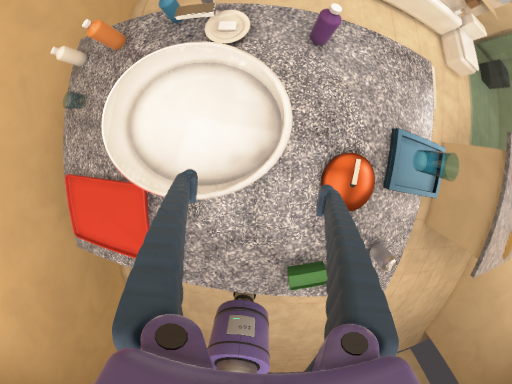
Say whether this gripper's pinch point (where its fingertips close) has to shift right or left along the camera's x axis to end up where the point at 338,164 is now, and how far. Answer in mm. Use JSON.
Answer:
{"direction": "right", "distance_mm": 229}

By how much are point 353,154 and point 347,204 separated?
14.9 cm

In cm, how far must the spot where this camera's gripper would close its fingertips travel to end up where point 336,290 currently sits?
22.9

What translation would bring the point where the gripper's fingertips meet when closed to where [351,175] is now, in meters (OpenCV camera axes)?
(0.269, -0.045, 0.200)

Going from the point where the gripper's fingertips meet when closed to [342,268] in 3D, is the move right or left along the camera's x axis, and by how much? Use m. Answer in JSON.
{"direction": "right", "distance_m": 0.043}

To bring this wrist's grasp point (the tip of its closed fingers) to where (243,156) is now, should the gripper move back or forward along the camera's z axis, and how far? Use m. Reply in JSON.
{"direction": "forward", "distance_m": 0.228}

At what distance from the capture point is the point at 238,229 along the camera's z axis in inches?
23.33

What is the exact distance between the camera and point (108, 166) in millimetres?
552

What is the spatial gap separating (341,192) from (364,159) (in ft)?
0.403

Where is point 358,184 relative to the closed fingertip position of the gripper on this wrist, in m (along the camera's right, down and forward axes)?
(0.296, -0.020, 0.206)

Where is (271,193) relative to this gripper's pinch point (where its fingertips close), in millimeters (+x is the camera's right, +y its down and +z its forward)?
(42, 6, 258)

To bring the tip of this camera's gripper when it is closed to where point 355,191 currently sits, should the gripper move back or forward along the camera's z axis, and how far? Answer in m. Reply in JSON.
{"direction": "forward", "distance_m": 0.211}

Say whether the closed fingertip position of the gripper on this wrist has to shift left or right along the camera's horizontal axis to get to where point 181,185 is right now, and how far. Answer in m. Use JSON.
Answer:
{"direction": "left", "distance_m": 0.090}

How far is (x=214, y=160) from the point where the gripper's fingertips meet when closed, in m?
0.276

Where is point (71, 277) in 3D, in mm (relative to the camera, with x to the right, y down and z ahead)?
(-1539, 713, 964)

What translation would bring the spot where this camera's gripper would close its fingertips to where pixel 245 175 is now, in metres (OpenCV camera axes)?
(-0.033, -0.045, 0.241)

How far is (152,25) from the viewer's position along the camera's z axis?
423 millimetres

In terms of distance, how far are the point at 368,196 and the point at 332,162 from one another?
16.4 centimetres

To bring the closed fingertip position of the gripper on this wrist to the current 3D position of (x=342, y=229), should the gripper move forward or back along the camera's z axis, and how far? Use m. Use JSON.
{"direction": "back", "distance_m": 0.165}

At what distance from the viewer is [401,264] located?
163.6 centimetres
